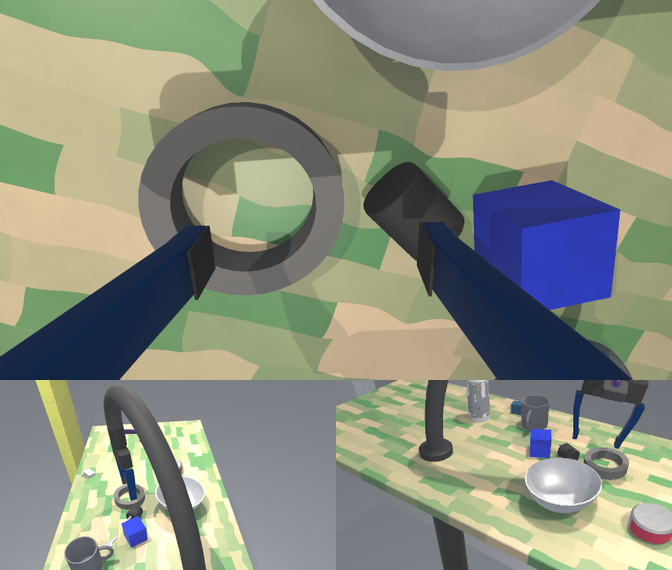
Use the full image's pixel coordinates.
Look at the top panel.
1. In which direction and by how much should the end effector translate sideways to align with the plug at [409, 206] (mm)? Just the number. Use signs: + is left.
-47
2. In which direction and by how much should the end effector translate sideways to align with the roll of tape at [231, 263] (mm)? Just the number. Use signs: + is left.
51
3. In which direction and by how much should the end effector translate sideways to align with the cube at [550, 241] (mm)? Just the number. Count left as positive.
-120
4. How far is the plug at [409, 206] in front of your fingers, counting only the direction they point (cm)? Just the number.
3.5
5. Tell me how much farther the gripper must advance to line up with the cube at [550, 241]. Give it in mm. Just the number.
28
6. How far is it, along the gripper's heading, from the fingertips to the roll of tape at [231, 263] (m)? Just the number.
0.044
